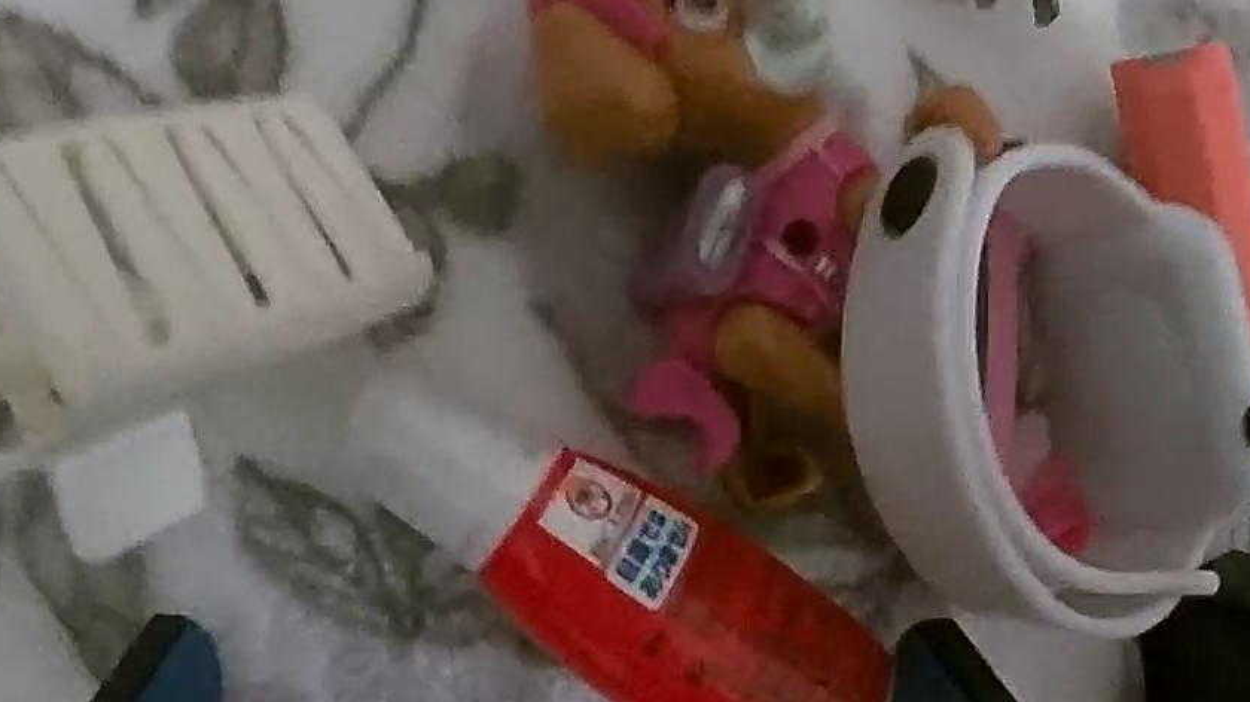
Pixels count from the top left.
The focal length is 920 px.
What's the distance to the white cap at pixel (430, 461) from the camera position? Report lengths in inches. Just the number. 4.3
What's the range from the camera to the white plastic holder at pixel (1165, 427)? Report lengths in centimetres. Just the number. 9.2
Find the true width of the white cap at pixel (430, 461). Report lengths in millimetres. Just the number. 16
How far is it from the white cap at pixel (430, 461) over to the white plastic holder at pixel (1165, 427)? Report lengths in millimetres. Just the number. 90
